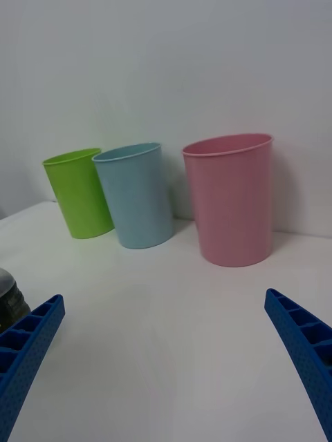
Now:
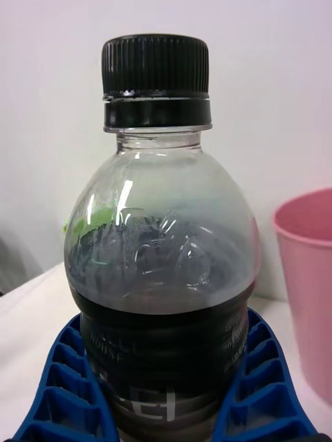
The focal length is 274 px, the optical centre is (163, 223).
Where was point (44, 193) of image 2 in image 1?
[17, 140]
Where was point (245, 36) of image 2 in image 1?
[178, 27]
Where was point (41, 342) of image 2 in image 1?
[20, 250]
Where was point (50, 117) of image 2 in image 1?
[28, 69]
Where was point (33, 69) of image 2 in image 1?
[12, 23]
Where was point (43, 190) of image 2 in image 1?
[16, 137]
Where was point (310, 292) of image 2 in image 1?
[196, 185]
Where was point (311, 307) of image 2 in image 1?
[197, 195]
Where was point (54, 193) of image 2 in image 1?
[27, 140]
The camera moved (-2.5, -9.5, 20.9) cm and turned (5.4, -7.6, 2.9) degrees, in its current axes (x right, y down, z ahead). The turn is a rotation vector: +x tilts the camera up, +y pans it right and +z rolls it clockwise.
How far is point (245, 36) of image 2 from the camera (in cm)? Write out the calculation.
Match in image 1: (178, 27)
Lens distortion: too large to triangulate
Depth by eye ≈ 36.5 cm
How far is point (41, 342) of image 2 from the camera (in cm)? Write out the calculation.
Match in image 1: (20, 250)
Lens distortion: small
Corrected for the turn = (20, 250) rotated by (-5.4, 7.6, -2.9) degrees = (64, 280)
Parallax in y = 280 − 342 = -62 px
Pixels from centre = 280 − 223 = 57 px
Depth = (focal length × move down − pixels from centre × move ahead) ÷ parallax = (274 × (-9.5) − 57 × 20.9) ÷ (-62) = (-2603 − 1191.3) ÷ (-62) = -3794.3 ÷ (-62) = 61.2 cm
